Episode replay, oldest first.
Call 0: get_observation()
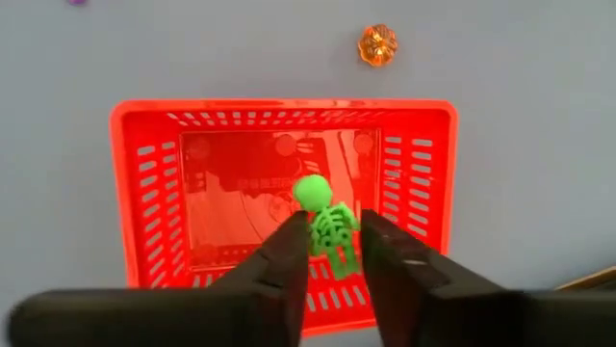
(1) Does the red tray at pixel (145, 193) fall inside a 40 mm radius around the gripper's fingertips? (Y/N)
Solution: N.
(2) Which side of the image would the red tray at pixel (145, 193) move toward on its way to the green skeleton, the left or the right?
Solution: Right.
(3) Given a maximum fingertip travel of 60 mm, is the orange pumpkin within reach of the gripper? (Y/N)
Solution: N.
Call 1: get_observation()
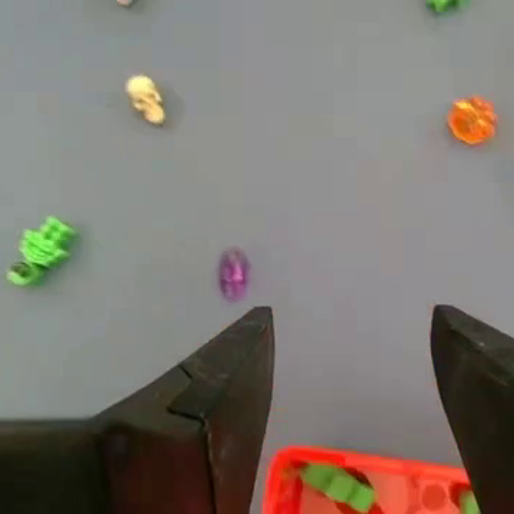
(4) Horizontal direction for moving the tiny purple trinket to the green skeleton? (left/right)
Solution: Left.
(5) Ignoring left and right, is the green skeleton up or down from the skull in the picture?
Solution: Down.
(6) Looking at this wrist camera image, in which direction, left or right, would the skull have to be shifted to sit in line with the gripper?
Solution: Right.
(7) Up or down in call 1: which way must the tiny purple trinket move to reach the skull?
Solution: Up.
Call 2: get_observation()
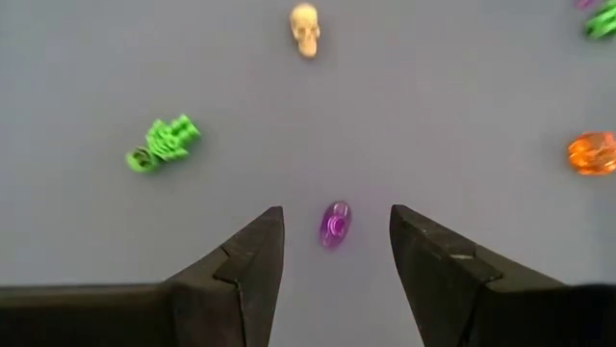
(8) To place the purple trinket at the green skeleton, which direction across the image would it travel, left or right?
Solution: Left.
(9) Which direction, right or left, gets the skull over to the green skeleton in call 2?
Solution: Left.
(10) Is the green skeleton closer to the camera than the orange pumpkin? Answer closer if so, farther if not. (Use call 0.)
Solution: Closer.
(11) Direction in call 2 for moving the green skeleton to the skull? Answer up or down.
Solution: Up.
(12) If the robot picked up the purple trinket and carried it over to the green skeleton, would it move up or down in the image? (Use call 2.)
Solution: Up.
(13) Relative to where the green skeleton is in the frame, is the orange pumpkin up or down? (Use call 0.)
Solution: Up.
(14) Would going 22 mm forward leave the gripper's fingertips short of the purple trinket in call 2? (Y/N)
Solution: Y.
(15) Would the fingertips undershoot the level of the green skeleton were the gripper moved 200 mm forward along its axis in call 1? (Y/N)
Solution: N.
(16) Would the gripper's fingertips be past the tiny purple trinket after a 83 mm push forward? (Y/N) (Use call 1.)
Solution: N.
